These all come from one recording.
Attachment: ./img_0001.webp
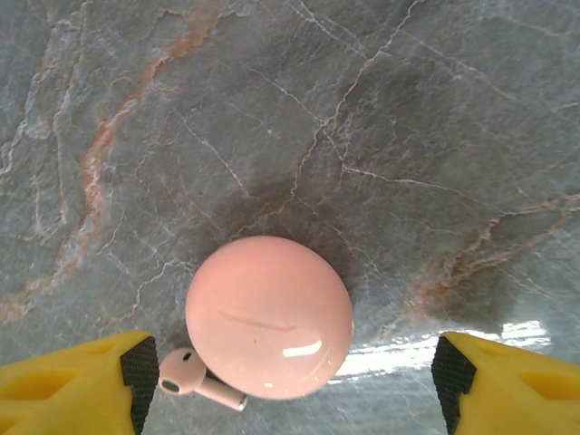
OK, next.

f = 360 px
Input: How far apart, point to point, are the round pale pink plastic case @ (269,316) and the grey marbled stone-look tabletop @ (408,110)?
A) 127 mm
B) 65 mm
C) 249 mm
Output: B) 65 mm
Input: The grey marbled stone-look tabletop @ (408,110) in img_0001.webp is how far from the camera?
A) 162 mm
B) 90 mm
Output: B) 90 mm
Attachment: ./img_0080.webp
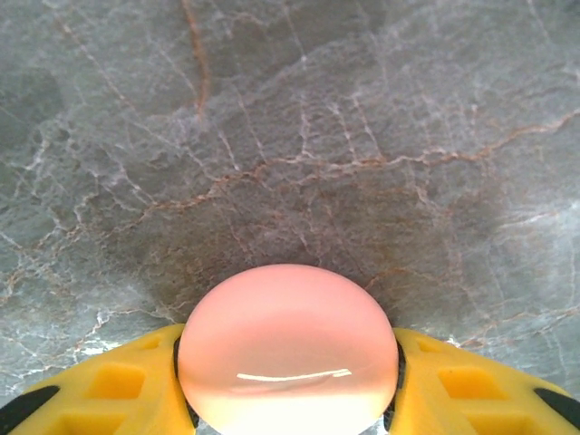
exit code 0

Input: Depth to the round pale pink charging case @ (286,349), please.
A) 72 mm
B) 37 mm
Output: A) 72 mm
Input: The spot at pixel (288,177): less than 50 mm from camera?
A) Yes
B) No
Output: B) No
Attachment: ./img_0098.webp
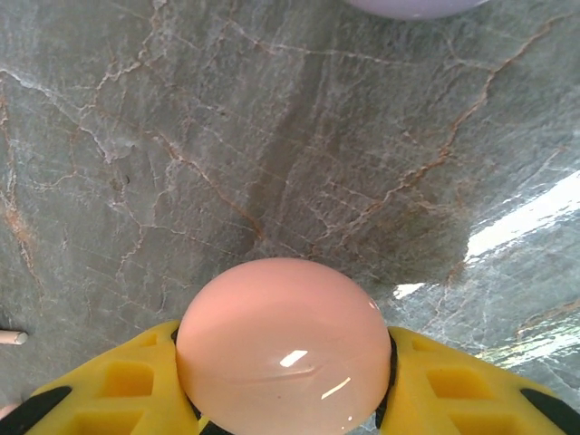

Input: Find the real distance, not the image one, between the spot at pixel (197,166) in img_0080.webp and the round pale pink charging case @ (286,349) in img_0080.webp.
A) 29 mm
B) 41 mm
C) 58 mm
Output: B) 41 mm
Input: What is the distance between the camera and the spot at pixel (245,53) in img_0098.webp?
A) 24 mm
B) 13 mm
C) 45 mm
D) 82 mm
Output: D) 82 mm
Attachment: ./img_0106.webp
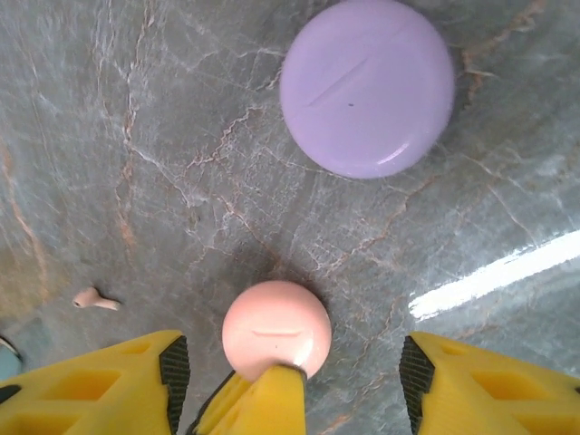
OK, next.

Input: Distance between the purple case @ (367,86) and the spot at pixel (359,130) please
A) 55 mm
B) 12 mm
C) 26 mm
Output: B) 12 mm
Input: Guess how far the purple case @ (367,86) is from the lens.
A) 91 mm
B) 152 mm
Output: A) 91 mm
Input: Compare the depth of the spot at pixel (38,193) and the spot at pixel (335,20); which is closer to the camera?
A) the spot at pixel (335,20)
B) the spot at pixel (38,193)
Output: A) the spot at pixel (335,20)
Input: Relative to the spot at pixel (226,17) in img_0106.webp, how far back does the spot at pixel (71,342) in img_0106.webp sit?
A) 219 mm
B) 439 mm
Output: A) 219 mm
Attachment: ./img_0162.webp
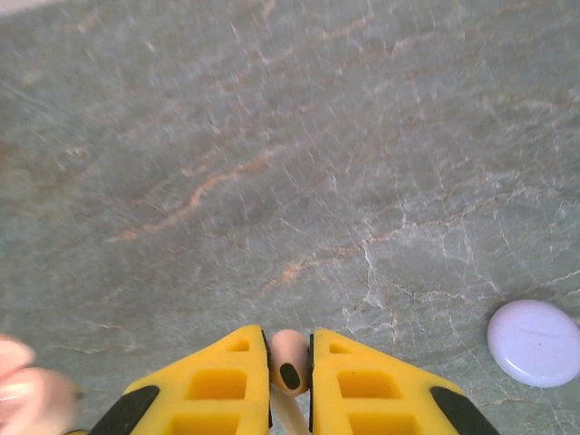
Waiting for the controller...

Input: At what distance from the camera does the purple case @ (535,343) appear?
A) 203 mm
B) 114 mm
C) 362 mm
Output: A) 203 mm
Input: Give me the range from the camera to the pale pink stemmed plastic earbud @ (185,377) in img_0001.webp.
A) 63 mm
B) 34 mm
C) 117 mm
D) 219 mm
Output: C) 117 mm
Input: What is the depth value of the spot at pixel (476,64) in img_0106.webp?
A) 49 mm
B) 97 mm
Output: B) 97 mm
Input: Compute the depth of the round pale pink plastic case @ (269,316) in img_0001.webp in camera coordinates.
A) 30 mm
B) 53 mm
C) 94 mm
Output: C) 94 mm
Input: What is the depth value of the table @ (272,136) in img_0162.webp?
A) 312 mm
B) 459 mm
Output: A) 312 mm
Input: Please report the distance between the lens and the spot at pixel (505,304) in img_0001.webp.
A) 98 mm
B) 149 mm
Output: A) 98 mm
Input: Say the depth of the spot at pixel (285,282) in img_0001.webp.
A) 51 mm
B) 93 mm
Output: B) 93 mm
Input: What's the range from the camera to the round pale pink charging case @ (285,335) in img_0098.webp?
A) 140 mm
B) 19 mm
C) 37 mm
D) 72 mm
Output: D) 72 mm
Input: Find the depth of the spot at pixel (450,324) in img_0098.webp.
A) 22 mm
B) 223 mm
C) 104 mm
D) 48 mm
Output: C) 104 mm
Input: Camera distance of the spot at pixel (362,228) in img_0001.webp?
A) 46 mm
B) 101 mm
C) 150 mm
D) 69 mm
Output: B) 101 mm
